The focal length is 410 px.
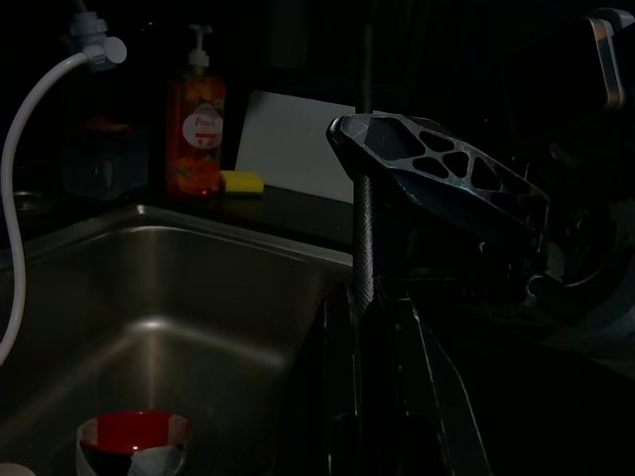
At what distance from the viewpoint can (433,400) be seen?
67 millimetres

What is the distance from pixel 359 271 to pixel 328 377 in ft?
0.119

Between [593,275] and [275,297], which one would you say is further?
[275,297]

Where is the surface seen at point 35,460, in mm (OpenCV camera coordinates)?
(-303, 245, 428)

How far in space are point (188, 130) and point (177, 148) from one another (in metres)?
0.034

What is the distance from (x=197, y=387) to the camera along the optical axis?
577 mm

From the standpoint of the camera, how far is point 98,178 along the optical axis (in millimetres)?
584

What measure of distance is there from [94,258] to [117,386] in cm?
18.0

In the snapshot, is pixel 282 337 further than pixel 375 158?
Yes

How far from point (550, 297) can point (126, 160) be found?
0.631 metres

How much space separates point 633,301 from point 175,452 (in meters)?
0.435

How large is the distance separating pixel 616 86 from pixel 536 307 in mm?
76

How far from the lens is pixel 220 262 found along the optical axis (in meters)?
0.621

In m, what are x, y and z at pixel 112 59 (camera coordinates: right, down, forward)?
(-0.219, -0.183, 0.425)

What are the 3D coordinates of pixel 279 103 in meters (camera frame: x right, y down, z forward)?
(-0.080, -0.260, 0.808)

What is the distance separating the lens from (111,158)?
587mm

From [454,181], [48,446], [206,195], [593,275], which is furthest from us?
[206,195]

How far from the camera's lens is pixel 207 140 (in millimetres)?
658

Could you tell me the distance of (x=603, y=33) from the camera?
13.1 centimetres

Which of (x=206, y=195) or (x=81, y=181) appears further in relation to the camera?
(x=206, y=195)

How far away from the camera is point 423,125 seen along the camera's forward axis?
0.410ft

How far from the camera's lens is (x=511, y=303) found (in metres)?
0.126

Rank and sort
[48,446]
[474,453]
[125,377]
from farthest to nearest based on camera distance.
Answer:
[125,377], [48,446], [474,453]
